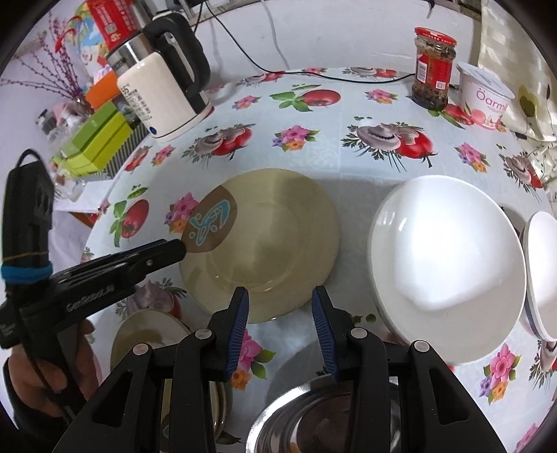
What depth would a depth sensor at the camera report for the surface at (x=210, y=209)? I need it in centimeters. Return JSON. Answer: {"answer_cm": 21.2}
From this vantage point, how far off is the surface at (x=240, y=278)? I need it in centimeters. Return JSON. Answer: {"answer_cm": 17.9}
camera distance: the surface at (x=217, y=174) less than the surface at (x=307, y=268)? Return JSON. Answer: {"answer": false}
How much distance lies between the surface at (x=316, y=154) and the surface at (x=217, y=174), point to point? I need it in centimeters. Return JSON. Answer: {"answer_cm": 12.6}
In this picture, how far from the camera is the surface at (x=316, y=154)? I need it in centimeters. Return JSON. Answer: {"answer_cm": 23.1}
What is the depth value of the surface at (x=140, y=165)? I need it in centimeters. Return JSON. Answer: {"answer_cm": 34.7}
